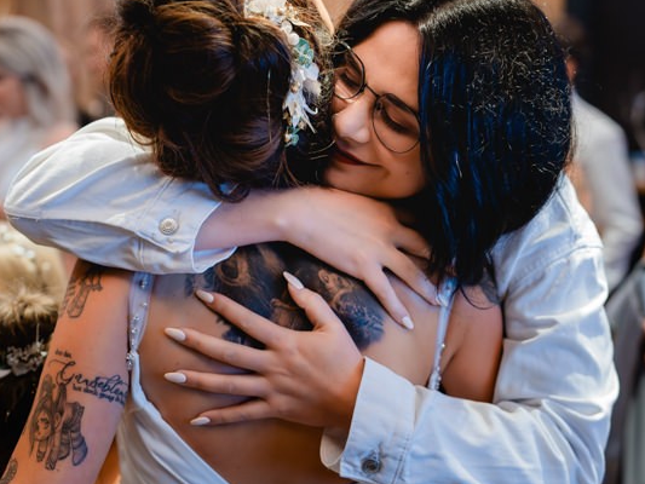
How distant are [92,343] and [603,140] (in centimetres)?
279

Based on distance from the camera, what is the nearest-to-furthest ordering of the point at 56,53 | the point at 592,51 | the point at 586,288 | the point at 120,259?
the point at 120,259
the point at 586,288
the point at 56,53
the point at 592,51

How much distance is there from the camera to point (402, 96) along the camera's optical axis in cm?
116

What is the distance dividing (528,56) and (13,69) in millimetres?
2469

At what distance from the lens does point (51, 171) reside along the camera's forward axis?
3.67ft

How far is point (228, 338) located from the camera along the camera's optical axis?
3.78ft

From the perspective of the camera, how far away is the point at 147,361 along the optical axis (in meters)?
1.13

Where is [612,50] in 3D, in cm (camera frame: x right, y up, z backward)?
(152, 101, -506)

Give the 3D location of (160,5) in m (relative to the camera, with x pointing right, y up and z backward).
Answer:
(-0.17, 0.25, -1.03)

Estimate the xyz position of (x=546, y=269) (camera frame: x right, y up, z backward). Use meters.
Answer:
(0.29, -0.04, -1.28)

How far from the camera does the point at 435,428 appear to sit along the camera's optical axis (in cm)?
119

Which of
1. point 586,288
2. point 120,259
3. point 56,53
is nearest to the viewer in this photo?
point 120,259

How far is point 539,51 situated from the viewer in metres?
1.17

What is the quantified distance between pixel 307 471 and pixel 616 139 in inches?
104

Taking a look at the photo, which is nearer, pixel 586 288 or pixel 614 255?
pixel 586 288

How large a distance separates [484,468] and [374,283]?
10.4 inches

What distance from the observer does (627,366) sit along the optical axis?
2.37 meters

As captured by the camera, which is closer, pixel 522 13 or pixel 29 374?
pixel 522 13

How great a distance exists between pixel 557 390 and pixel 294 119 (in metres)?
0.50

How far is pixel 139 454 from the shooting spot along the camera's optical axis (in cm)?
121

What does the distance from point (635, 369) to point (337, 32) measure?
151cm

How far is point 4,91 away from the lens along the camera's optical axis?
3.27 m

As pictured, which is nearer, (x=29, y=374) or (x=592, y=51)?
(x=29, y=374)
